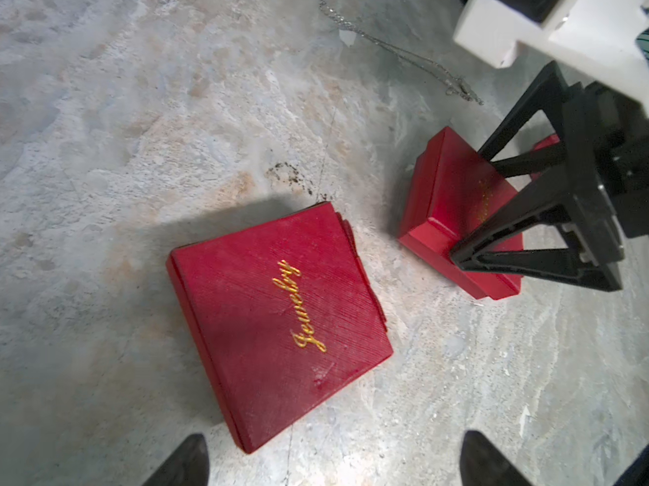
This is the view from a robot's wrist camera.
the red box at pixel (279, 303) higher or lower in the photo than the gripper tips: Higher.
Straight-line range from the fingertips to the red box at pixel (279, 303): 7.0 cm.
